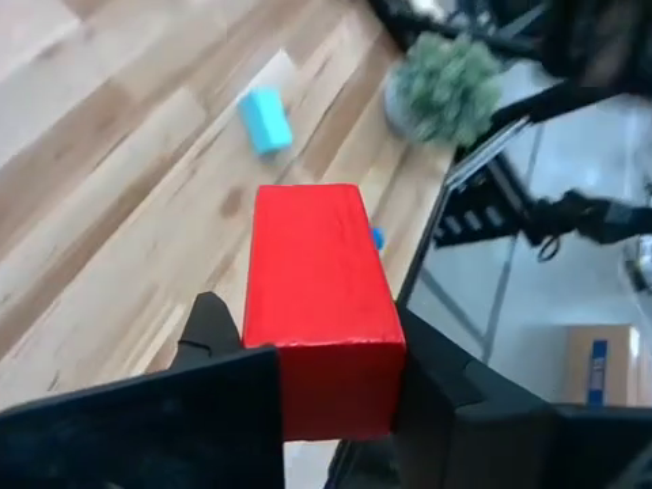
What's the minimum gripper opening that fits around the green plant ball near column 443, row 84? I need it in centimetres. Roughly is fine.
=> 13 centimeters
